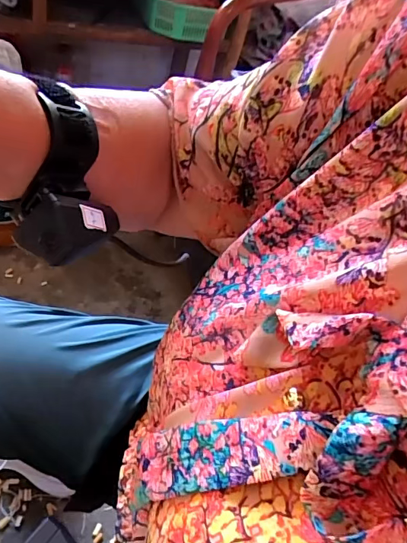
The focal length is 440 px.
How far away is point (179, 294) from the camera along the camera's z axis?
1.179 meters

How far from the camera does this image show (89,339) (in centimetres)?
40.9

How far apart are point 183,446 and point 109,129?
18.6 centimetres

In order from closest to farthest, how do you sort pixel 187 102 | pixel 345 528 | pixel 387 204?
pixel 345 528 → pixel 387 204 → pixel 187 102

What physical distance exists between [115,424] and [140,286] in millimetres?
776

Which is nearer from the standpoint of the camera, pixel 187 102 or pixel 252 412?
pixel 252 412

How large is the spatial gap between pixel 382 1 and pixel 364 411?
0.628 ft

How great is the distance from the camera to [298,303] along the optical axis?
8.39 inches

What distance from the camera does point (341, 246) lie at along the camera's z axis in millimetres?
219

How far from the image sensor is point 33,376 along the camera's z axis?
0.368 meters

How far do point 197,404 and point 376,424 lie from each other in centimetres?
9.8

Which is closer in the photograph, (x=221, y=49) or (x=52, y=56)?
(x=221, y=49)

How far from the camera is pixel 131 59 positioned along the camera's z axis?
1626 millimetres

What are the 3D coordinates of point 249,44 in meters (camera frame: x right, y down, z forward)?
(0.130, -0.713, 1.512)

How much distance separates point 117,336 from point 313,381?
261 millimetres

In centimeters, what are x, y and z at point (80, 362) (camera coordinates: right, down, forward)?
(-11.6, 8.6, 38.9)

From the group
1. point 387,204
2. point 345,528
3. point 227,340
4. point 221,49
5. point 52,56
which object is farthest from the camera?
point 52,56

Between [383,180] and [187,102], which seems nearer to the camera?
[383,180]

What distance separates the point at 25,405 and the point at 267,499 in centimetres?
26.0

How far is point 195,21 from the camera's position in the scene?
3.856ft

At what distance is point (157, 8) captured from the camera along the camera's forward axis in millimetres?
1119

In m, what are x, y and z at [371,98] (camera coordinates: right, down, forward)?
(0.075, -0.078, 0.226)

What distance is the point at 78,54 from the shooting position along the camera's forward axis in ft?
4.706
